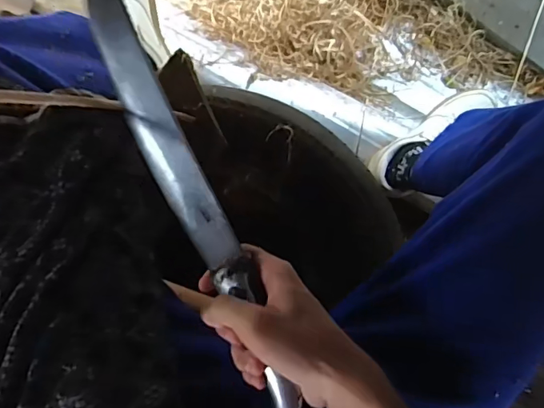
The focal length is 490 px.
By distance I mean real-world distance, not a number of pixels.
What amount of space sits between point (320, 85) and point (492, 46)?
0.393 m

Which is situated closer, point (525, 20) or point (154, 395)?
point (154, 395)

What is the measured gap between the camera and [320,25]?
91.5 cm

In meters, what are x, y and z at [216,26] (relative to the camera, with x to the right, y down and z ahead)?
(-0.100, -0.335, 0.929)

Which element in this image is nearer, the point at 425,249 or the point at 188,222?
the point at 188,222

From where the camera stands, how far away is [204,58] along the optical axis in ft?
2.948

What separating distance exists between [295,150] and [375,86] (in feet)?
1.289

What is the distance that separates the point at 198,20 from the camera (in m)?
0.933

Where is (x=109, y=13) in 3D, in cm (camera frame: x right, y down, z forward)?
(-13.0, -15.5, 41.2)

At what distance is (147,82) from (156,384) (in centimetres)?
22.6

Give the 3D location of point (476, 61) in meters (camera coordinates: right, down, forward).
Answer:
(0.429, -0.300, 0.970)

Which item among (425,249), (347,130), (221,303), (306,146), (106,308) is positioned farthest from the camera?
(347,130)

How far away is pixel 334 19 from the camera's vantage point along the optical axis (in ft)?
2.985

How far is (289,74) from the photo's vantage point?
2.980 feet

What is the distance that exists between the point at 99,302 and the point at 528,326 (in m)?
0.327

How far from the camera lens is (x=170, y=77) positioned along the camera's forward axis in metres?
0.593

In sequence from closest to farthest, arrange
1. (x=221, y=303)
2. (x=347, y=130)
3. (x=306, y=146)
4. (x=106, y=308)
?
(x=221, y=303)
(x=106, y=308)
(x=306, y=146)
(x=347, y=130)

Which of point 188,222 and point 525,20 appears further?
point 525,20

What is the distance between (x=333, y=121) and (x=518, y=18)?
1.420ft

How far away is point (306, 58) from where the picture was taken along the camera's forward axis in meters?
0.916

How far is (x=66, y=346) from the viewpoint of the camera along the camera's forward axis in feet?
1.124

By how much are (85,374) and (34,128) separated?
18.7 cm

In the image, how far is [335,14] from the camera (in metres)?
0.911
